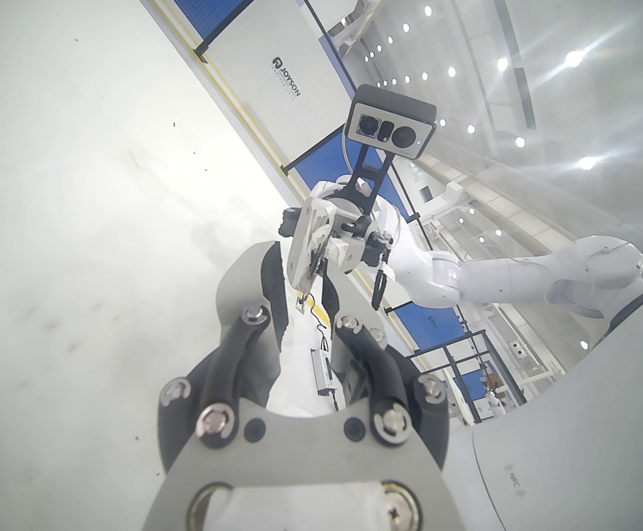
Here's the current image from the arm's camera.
> Checking: how far is pixel (254, 85) from my camera right now?
A) 2.4 m B) 3.4 m
A)
> What is the distance between the camera and pixel (412, 179)?
A) 3.3 m B) 6.4 m C) 12.6 m D) 1.7 m
B)
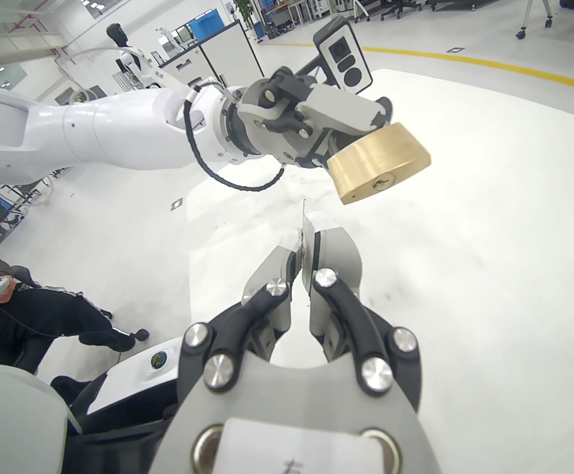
> What is the distance between the camera and pixel (276, 185)?
A) 1.2 m B) 2.0 m C) 0.7 m D) 0.4 m
D)
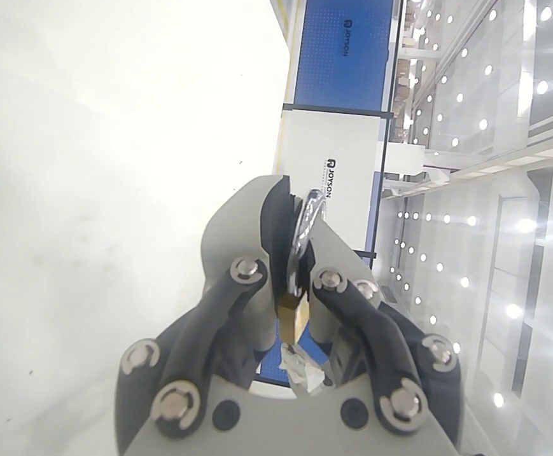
> What is the distance between the camera and pixel (328, 149)?
A) 3.0 m B) 5.8 m
A)
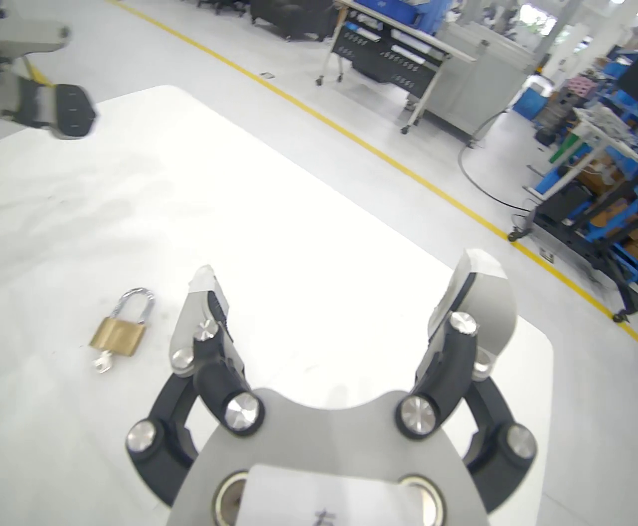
> What is the distance between the camera and pixel (371, 316)?
A) 0.1 m B) 0.6 m C) 0.3 m D) 0.2 m
C)
